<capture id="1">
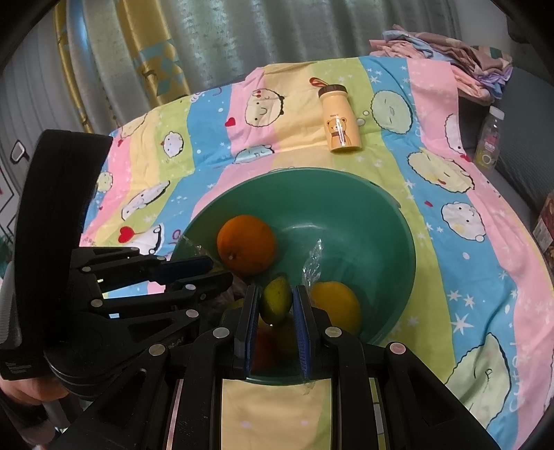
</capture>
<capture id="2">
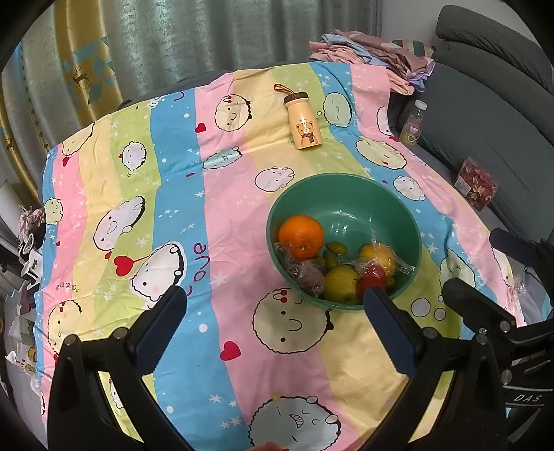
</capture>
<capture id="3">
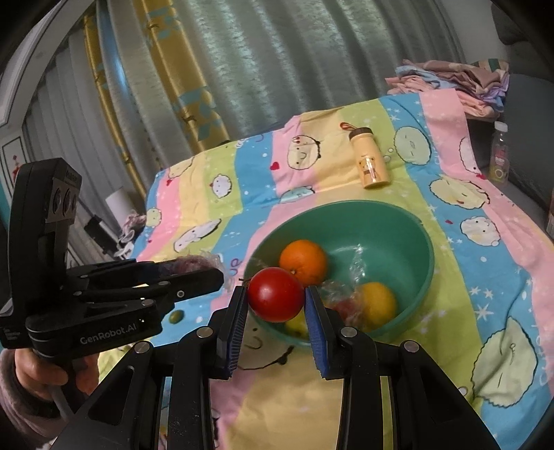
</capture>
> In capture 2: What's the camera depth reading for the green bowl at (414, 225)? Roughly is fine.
10 inches.
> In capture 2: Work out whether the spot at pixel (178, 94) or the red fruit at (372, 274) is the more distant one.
That's the spot at pixel (178, 94).
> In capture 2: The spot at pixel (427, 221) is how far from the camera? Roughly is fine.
Somewhere near 14 inches.
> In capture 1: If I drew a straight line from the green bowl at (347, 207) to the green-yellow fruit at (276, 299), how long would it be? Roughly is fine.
It's about 6 inches.
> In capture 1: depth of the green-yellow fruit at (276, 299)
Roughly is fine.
The green-yellow fruit at (276, 299) sits about 5 inches away.
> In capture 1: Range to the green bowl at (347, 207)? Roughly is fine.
About 9 inches from the camera.
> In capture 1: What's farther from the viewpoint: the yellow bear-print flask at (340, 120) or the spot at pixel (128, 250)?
The yellow bear-print flask at (340, 120) lies farther out.
